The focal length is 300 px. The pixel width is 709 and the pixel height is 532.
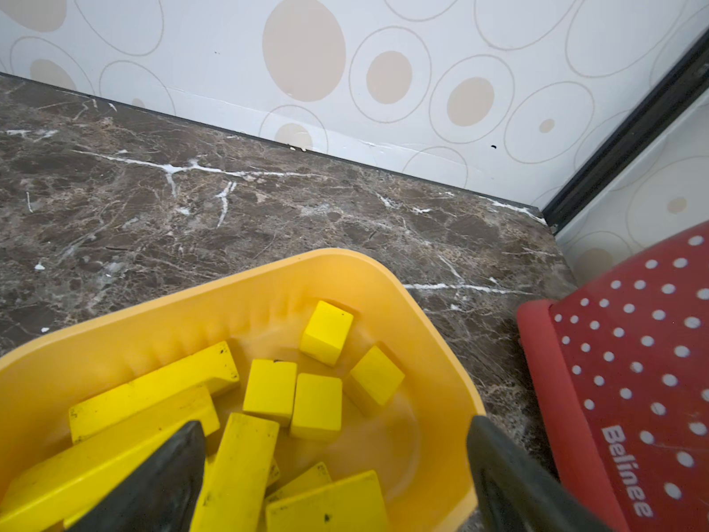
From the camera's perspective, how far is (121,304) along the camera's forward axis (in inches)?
8.72

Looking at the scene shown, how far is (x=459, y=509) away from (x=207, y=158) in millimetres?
382

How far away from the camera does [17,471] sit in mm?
141

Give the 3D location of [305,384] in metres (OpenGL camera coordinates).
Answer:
(-0.032, -0.072, -0.193)

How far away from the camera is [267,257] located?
0.29 m

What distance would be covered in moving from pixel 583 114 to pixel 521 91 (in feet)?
0.30

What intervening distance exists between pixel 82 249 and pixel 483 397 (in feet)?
1.18

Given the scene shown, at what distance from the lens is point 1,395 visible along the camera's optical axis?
132mm

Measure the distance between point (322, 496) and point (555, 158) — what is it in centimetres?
50.3

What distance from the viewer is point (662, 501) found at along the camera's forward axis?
0.17m

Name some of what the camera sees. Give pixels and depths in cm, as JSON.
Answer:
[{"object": "orange-yellow bowl", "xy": [187, 300], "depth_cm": 17.5}, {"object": "yellow building blocks", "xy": [271, 391], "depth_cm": 18.6}]

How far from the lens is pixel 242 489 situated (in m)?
0.16

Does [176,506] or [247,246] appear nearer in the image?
[176,506]

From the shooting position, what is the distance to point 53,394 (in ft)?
0.51

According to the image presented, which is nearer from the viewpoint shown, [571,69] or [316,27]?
[316,27]

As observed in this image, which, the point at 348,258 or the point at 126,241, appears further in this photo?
the point at 126,241

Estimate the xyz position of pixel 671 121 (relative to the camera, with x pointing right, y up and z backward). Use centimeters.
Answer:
(37.9, 16.2, -38.2)

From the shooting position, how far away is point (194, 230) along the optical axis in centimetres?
28.1
